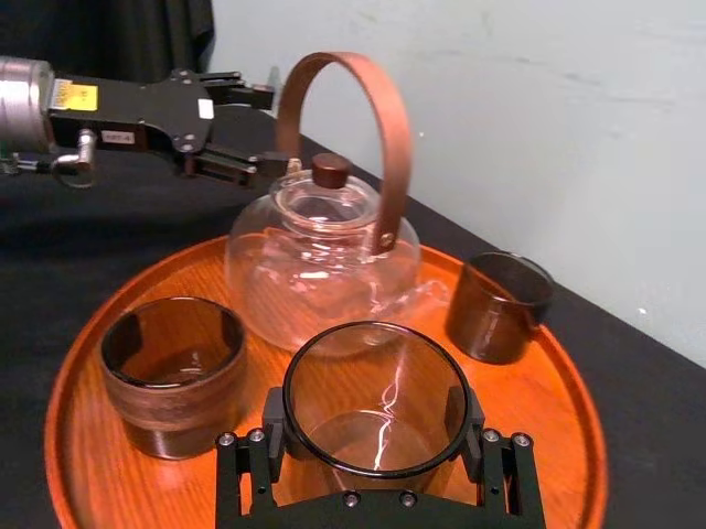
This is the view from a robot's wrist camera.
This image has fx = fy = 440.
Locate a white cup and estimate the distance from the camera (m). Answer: I don't see any white cup in this image.
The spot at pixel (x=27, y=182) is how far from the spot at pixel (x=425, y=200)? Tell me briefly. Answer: That's roughly 0.461 meters.
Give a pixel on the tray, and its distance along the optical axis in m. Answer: (x=557, y=385), 0.310 meters
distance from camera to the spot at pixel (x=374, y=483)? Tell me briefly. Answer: Estimated at 0.144 meters.
